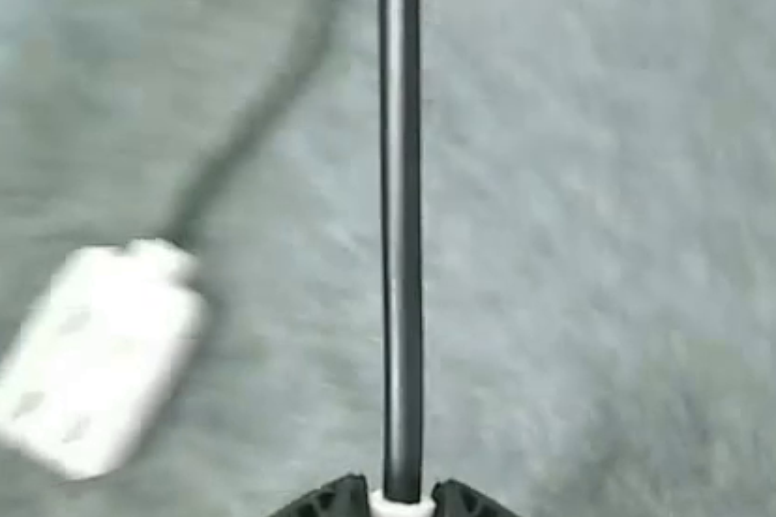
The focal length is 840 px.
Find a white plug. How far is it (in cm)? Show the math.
Pixel: (96, 358)
Edges: (37, 460), (163, 242)
Apparent size = √((163 − 37)² + (460 − 242)²) = 252 px
Real size ≈ 5.9 cm
Distance from the camera = focal length × real size ÷ apparent size = 840 × 5.9 ÷ 252 = 19.7 cm
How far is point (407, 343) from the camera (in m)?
0.114
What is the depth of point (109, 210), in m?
0.214
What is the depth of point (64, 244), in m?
0.213
